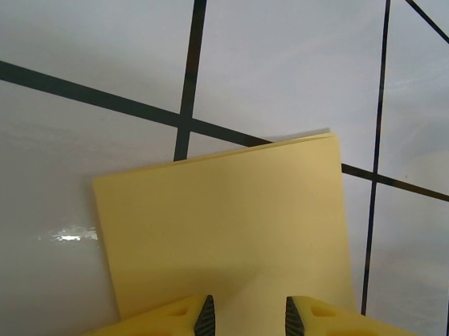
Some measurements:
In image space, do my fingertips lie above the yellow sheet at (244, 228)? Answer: no
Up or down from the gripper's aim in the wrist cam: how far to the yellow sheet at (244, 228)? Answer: 1.6 centimetres up
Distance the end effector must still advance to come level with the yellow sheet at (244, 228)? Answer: 2.0 centimetres
